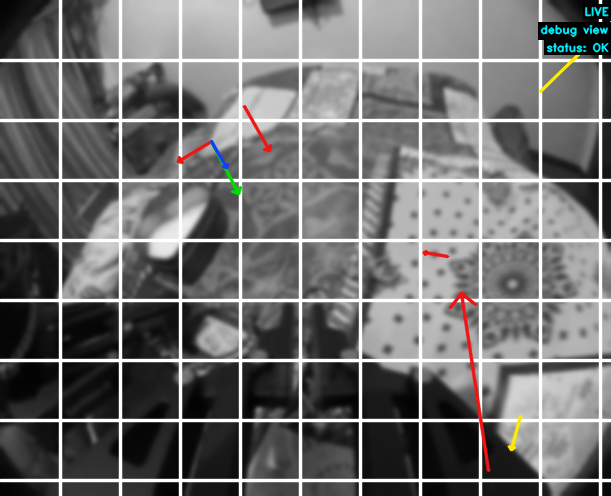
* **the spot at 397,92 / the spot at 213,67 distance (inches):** 53.0
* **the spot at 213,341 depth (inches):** 6.0
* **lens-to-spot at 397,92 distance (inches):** 18.2
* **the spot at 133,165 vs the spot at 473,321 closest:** spot at 473,321
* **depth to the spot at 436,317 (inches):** 5.4
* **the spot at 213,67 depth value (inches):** 44.9
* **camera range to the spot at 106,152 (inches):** 48.0
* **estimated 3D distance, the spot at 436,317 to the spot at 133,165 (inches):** 79.2
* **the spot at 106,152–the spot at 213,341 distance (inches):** 76.0
